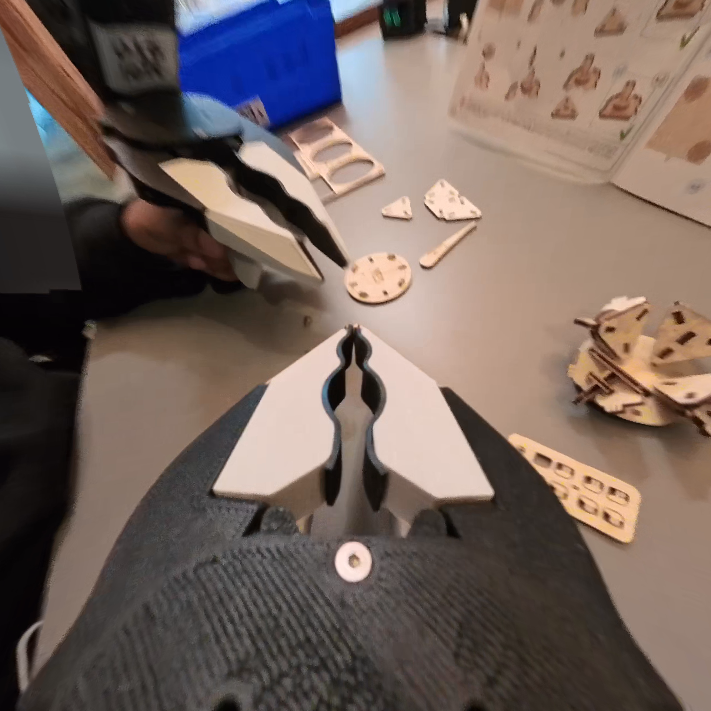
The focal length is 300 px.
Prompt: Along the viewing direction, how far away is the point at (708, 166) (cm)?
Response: Approximately 18.8 cm.

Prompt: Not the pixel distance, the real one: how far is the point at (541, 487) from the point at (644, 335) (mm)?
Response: Roughly 157 mm in a straight line.

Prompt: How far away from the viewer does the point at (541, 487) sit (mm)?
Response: 66 mm.

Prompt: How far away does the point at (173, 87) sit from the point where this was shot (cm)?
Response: It's 18.5 cm away.

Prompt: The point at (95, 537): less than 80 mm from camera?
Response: nope

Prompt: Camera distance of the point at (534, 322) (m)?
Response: Approximately 0.189 m.

